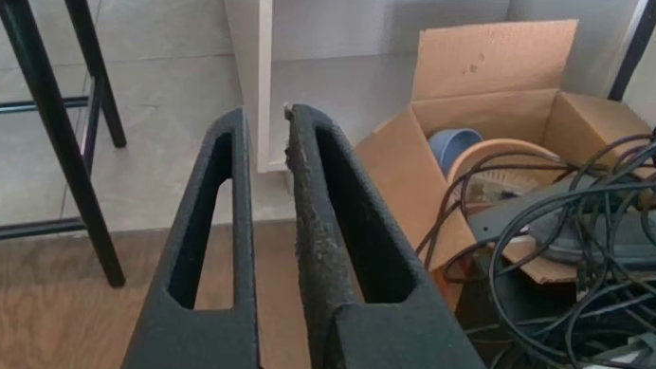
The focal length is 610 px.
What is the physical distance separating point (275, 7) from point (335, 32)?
0.483 feet

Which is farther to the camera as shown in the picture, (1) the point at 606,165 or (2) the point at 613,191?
(1) the point at 606,165

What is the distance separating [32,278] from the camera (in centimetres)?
94.0

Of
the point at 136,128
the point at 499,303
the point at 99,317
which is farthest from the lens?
the point at 136,128

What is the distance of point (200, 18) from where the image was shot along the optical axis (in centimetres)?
164.9

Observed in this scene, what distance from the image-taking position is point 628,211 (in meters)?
0.685

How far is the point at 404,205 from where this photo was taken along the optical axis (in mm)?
866

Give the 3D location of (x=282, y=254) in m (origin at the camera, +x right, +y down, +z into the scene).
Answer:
(-0.077, 0.116, 1.030)

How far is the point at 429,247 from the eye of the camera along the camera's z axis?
0.775 meters

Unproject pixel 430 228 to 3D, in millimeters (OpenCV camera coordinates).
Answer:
(127, 53, 806)

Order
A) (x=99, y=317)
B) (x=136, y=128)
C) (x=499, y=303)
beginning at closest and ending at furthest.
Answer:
1. (x=499, y=303)
2. (x=99, y=317)
3. (x=136, y=128)

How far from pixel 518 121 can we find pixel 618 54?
0.178 meters

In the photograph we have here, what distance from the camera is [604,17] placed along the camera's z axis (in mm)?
1041

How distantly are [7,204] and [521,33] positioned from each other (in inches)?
36.35

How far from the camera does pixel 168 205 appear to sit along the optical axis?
1096mm

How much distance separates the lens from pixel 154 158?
1187 mm

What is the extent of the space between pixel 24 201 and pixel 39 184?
0.167ft

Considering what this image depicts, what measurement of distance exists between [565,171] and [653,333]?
0.377 meters

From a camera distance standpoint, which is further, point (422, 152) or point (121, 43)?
point (121, 43)

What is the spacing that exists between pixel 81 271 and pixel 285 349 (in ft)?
1.178

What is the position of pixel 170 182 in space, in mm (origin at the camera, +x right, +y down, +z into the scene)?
(-302, -4, 1138)

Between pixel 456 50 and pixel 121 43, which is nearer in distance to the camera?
pixel 456 50

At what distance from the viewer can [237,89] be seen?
1389 mm
